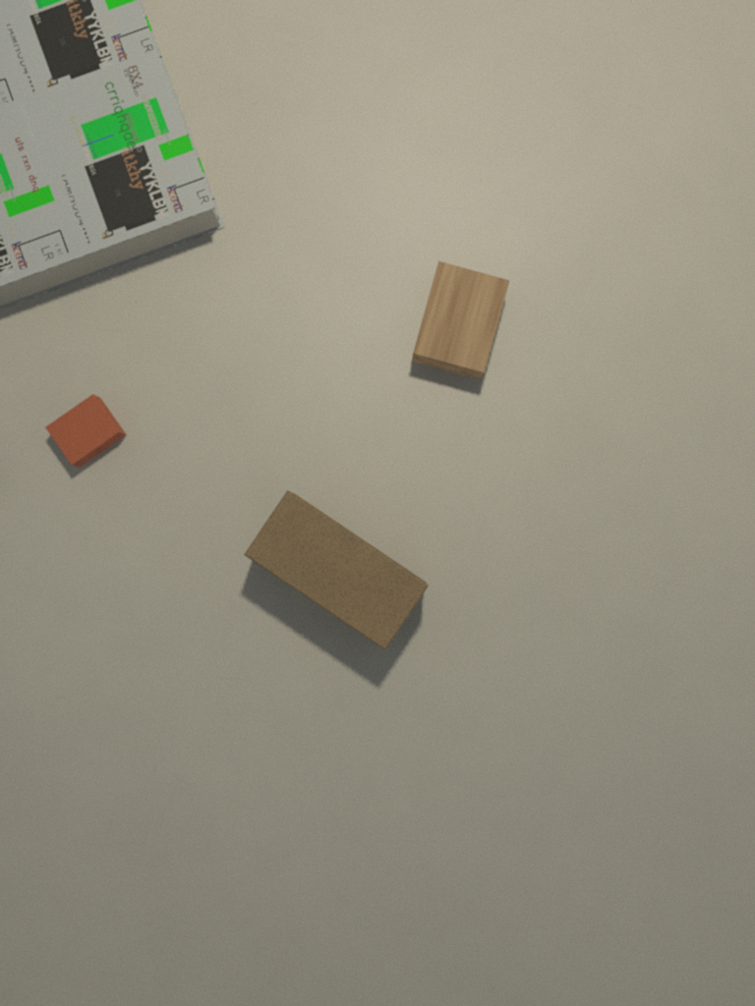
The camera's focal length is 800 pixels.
**Question:** Q: distance between the box at (336,569) and the block at (86,430) in cm?
**Answer:** 15.0 cm

**Question:** What's the distance to the box at (336,569) from the camera position in cm?
**Answer:** 38.6 cm

**Question:** does the camera sit more than 30 cm from the block at (86,430)
Reply YES or NO.
**Answer:** YES

**Question:** Depth reading at the spot at pixel (267,815) in cm?
**Answer:** 41.8 cm

**Question:** Length of the straight line joining the spot at pixel (722,607) and the spot at pixel (206,307) in cm?
**Answer:** 31.6 cm

**Question:** Work out how far the spot at pixel (722,607) is from the camera's viewpoint. Answer in cm.
**Answer:** 42.1 cm

